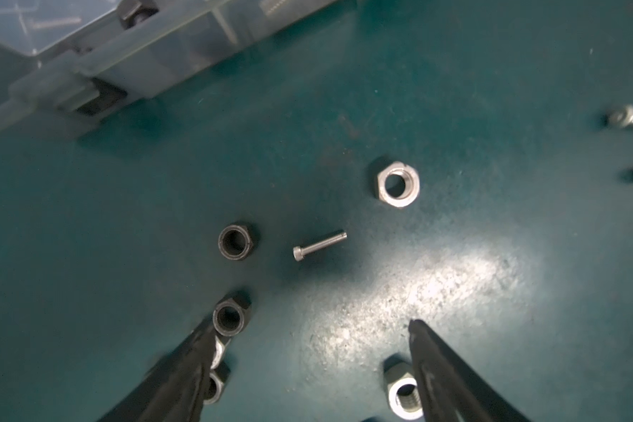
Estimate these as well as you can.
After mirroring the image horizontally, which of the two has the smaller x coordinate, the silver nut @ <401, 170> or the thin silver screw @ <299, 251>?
the silver nut

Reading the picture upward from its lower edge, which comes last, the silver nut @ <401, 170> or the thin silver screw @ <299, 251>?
the silver nut

